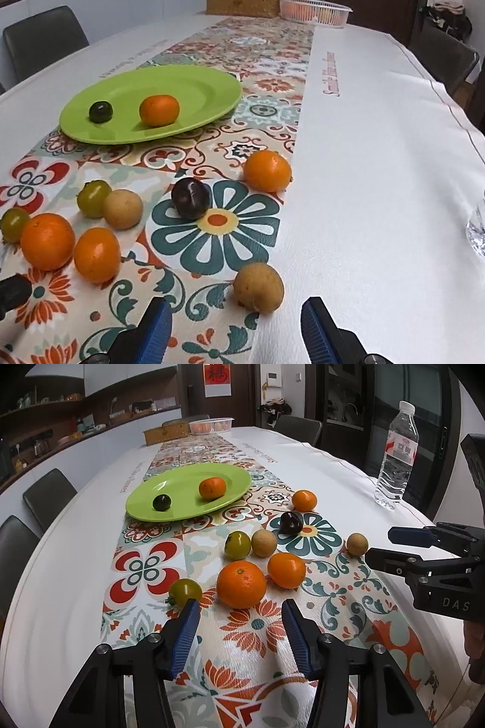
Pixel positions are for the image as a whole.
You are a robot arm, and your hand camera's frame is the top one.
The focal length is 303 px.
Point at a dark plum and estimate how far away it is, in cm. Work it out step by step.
Position in the image: (191, 199)
Endpoints: (179, 180), (204, 215)
Span in pixels = sqrt((204 - 179)**2 + (215 - 180)**2) = 43 px
Real span ~ 3.0 cm
Distance from the camera = focal length * real span / span in pixels = 303 * 3.0 / 43 = 21.1 cm
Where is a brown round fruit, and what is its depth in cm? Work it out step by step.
Position in the image: (259, 288)
Endpoints: (236, 276), (283, 299)
Span in pixels = sqrt((283 - 236)**2 + (299 - 276)**2) = 52 px
Real span ~ 2.8 cm
Distance from the camera = focal length * real span / span in pixels = 303 * 2.8 / 52 = 16.3 cm
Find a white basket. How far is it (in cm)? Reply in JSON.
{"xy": [314, 12], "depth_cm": 78.6}
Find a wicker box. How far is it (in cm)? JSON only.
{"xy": [243, 2], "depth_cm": 85.4}
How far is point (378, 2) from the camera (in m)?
1.660
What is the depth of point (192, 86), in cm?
36.7
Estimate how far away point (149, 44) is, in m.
0.585
